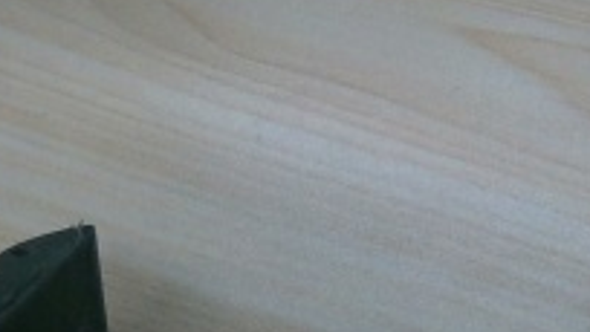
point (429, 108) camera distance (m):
0.121
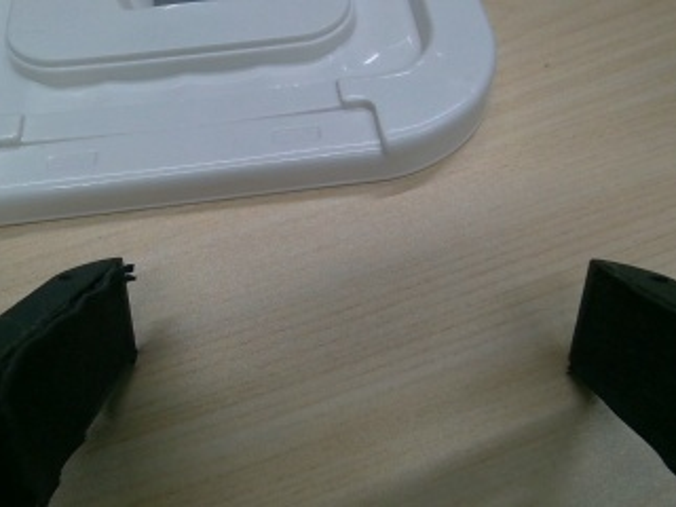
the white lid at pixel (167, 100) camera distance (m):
0.118
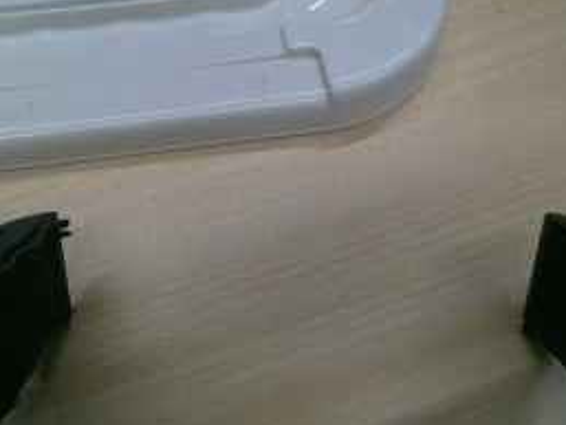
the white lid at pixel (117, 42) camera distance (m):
0.119
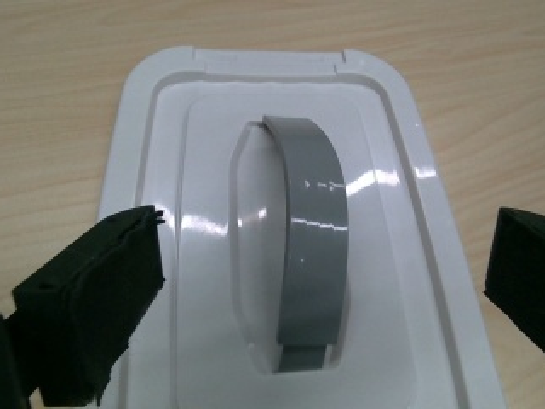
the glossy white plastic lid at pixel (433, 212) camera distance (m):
0.191
